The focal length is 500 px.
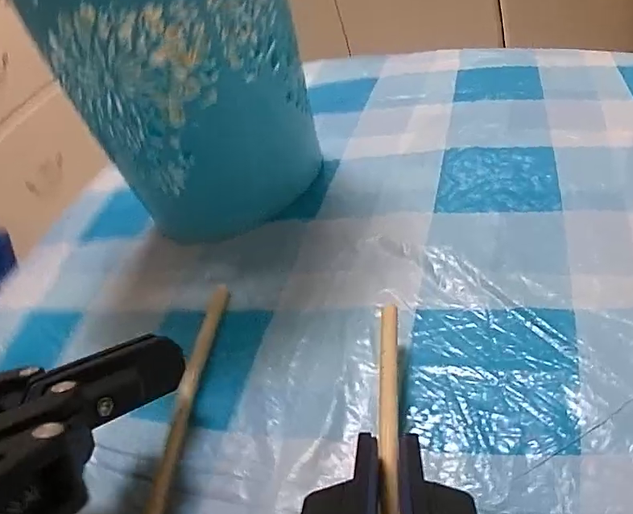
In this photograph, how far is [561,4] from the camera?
2.872ft

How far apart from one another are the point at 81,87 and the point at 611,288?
0.756 ft

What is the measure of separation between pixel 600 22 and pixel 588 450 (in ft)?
3.52

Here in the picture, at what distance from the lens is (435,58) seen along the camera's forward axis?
35.9 cm

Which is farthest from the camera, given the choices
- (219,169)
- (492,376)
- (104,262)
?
(104,262)

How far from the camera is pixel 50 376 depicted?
0.416 feet

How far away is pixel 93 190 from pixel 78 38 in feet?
0.67

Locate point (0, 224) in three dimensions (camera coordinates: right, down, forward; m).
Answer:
(-0.818, -0.114, 1.090)

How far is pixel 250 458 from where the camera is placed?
15.1cm

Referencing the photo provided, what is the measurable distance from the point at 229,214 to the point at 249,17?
9.6 cm

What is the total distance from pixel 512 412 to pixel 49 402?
0.426ft

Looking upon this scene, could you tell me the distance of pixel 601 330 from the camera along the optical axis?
0.474 ft

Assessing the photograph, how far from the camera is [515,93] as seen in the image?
28.6 centimetres

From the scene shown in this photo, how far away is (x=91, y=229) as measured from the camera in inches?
12.37

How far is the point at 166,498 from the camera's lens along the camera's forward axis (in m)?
0.15

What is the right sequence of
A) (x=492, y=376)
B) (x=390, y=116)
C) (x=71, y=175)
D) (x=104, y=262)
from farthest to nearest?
1. (x=71, y=175)
2. (x=390, y=116)
3. (x=104, y=262)
4. (x=492, y=376)

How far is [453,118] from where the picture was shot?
0.919ft

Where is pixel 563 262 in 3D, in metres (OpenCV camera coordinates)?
(0.094, 0.000, 0.173)

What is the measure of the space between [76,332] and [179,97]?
128 millimetres

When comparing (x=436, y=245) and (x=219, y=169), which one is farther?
(x=219, y=169)

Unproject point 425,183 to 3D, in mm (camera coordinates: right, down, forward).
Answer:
(52, -37, 237)

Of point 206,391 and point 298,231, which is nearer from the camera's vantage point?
point 206,391

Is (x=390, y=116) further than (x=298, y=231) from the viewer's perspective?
Yes
